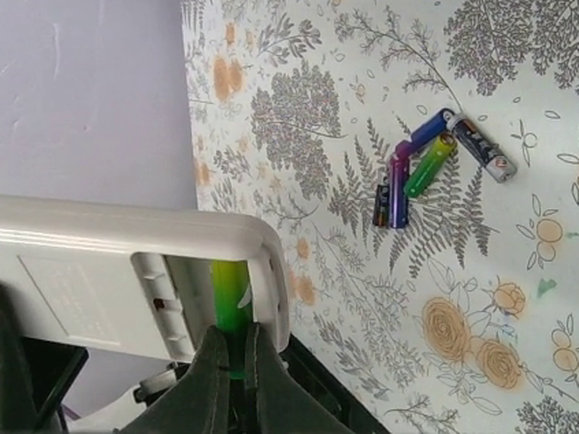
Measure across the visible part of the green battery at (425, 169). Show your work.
True size ~ 4.2 cm
Opposite edges: (406, 195), (451, 136)
Size in the image = sqrt((451 - 406)**2 + (195 - 136)**2) = 74 px
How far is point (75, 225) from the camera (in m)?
0.133
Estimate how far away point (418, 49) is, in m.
0.291
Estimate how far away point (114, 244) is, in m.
0.130
